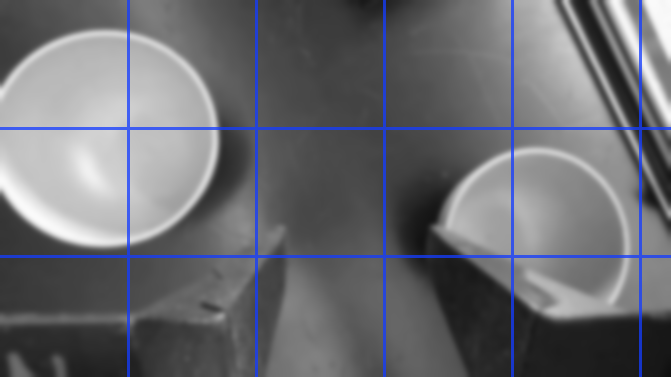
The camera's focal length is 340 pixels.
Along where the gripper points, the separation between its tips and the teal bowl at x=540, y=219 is 19.1 centimetres.
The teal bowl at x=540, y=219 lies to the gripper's right.
